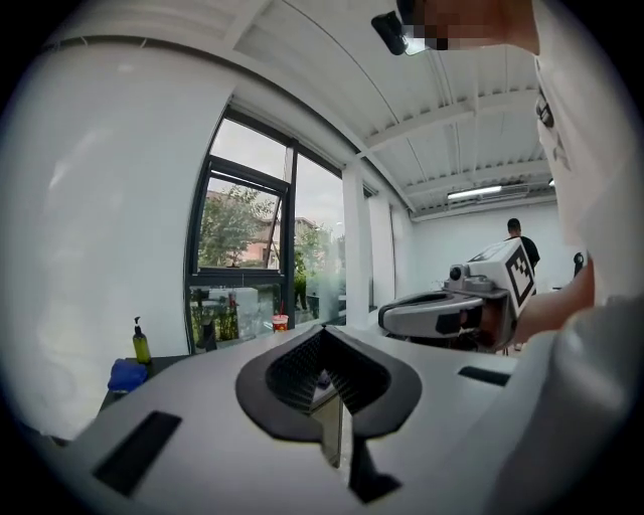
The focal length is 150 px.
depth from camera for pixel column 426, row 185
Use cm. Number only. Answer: 268.5
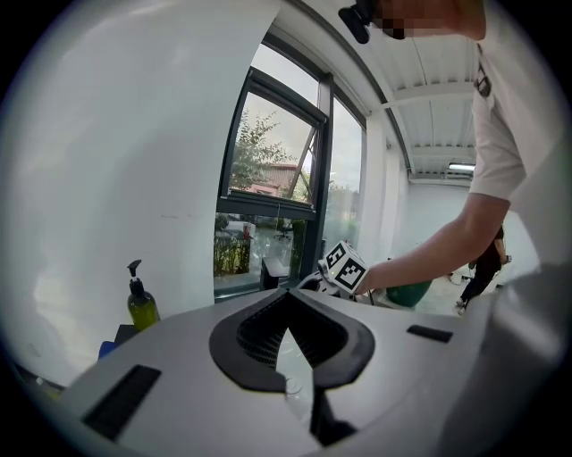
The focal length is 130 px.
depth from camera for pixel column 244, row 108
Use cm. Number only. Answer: 64.4
